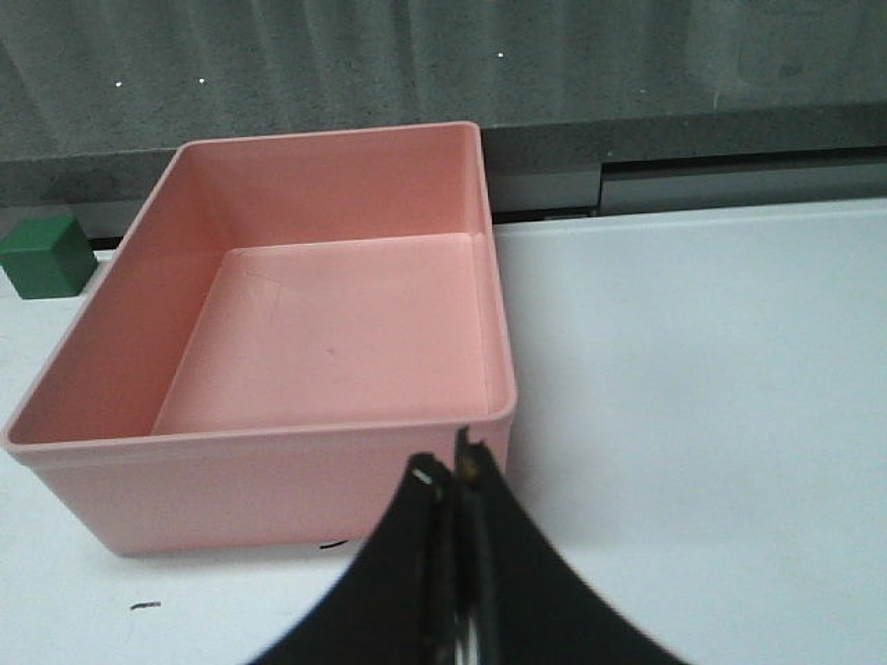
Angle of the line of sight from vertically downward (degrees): 49 deg
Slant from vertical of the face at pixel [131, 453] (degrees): 2 deg
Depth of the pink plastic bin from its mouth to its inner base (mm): 98mm
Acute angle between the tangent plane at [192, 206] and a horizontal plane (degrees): 87 deg
